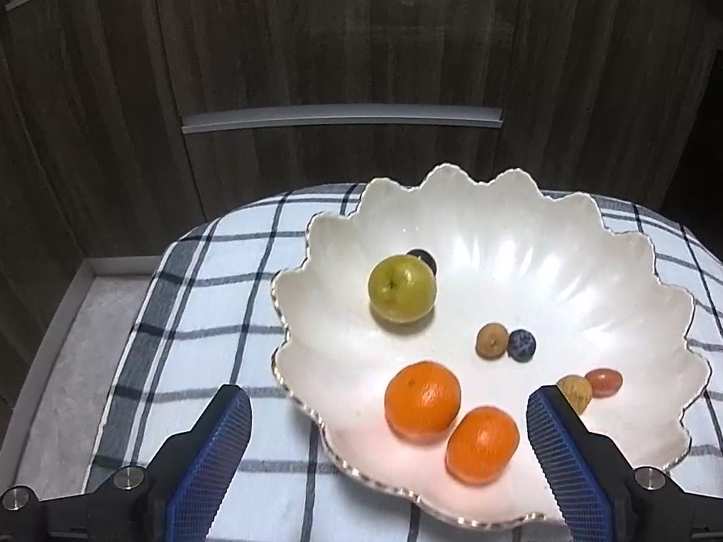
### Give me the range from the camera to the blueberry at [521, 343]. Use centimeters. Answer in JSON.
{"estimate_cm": 29.1}

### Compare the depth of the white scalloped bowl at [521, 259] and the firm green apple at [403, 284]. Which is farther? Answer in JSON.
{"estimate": "white scalloped bowl"}

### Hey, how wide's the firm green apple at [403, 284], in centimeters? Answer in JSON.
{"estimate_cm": 4.6}

